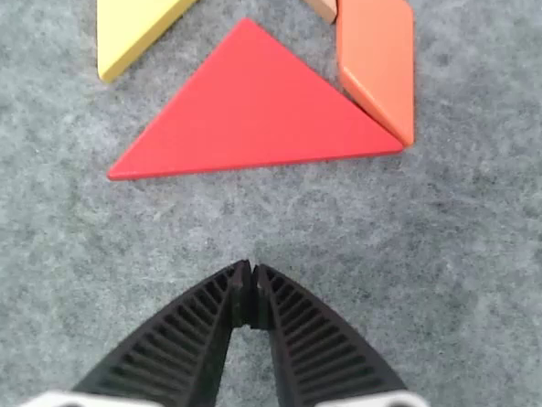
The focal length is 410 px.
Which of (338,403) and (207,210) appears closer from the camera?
(338,403)

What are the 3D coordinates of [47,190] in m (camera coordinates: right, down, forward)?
(-0.070, -0.004, 0.131)

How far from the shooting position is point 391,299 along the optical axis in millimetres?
137

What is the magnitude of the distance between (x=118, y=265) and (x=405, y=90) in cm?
10.8

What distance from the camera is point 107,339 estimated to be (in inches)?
5.07

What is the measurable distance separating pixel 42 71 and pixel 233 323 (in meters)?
0.100

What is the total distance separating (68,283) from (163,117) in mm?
59

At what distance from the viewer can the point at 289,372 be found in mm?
84

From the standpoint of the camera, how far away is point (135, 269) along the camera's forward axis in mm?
131

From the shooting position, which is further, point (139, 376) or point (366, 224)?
point (366, 224)

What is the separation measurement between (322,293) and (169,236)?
0.174ft

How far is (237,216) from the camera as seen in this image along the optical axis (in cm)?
13.5

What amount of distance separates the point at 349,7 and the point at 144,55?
6.8 cm

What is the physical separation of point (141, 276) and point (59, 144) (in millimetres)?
49

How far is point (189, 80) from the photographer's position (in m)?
0.131

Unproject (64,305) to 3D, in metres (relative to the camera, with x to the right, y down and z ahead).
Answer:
(-0.063, 0.032, 0.128)

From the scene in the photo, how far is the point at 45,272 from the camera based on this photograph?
0.422ft

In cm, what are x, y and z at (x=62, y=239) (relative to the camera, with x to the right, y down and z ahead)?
(-6.5, 1.1, 13.0)

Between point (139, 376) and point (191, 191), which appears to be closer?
point (139, 376)

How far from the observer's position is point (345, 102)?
133 mm

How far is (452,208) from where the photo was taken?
14.2cm
